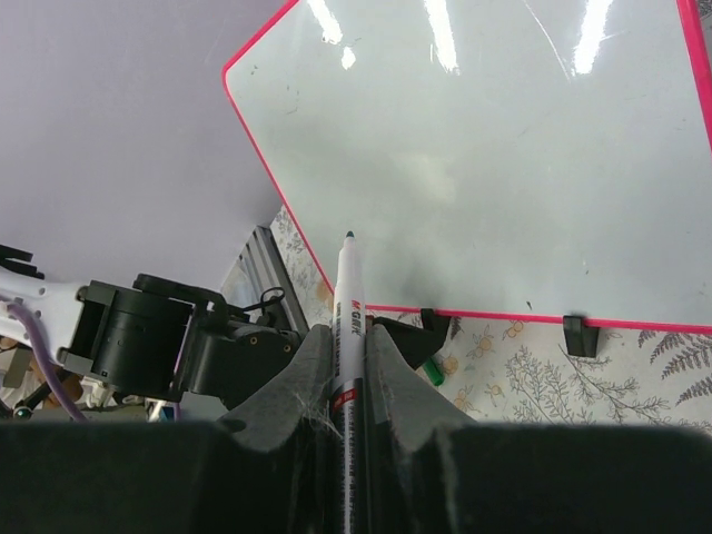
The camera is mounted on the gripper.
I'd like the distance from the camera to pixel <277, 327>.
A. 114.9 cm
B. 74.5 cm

B

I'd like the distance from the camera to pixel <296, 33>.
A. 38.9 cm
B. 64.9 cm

A

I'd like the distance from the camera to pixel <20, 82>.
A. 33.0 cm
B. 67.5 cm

B

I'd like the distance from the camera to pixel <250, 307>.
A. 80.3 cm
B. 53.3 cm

A

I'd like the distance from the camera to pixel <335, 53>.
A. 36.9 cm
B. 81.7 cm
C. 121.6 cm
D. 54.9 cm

A

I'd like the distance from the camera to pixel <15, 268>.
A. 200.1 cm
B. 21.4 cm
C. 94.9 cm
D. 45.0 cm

D

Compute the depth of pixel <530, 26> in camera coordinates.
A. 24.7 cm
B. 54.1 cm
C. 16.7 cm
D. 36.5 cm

A

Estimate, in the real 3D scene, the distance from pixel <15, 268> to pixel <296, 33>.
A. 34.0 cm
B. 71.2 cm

A

